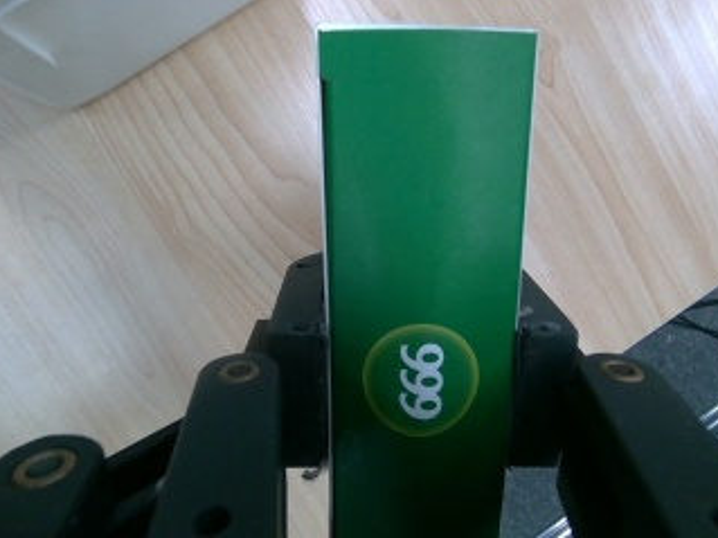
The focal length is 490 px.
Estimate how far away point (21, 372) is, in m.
0.269
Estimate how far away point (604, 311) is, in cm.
31.0
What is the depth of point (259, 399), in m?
0.067
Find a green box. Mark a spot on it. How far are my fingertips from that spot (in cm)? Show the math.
Where the fingertips would meet: pixel (399, 305), depth ≈ 11.2 cm
Green box: pixel (426, 86), depth ≈ 6.9 cm
Ahead = object depth − fingertip depth = 6.9 − 11.2 = -4.3 cm
Right of the fingertips ≈ 0.0 cm
Down from the fingertips ≈ -3.4 cm
Straight-line distance = √(ahead² + right² + down²) = √((-4.3)² + 0.0² + (-3.4)²) = 5.5 cm
